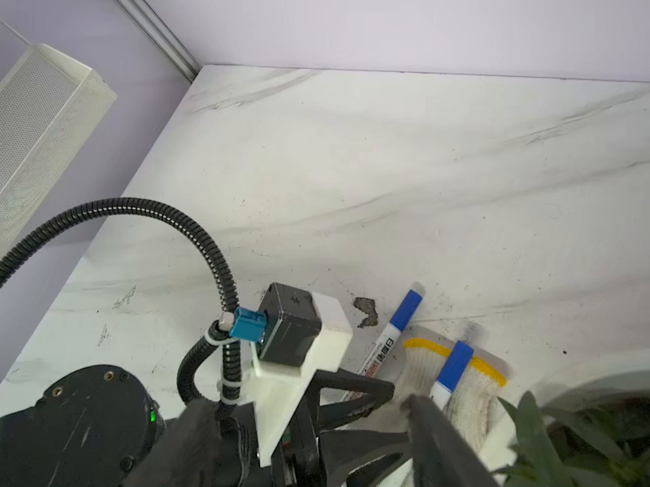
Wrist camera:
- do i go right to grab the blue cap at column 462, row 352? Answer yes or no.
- Yes.
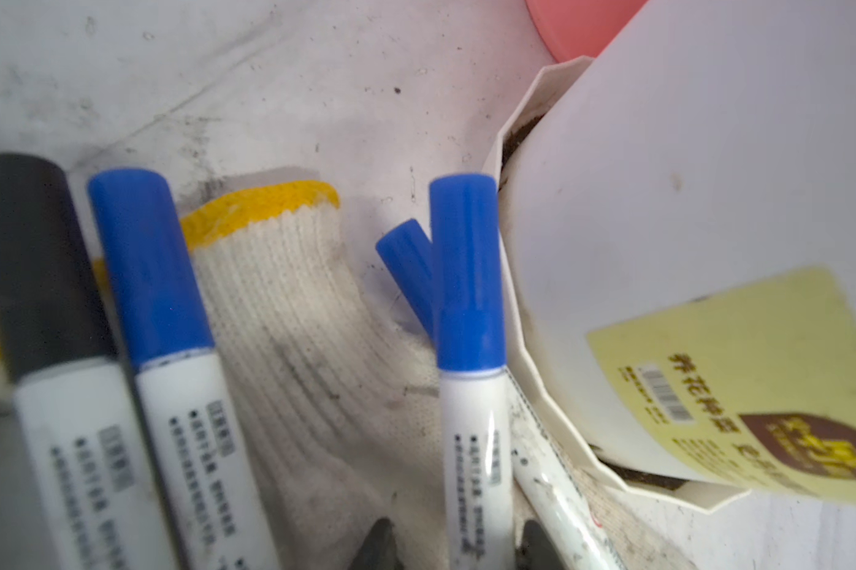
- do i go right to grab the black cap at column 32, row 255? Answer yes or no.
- No.
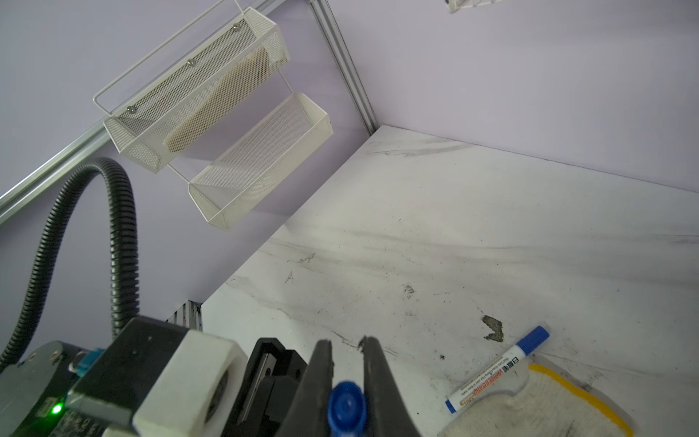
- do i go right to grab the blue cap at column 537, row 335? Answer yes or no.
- Yes.
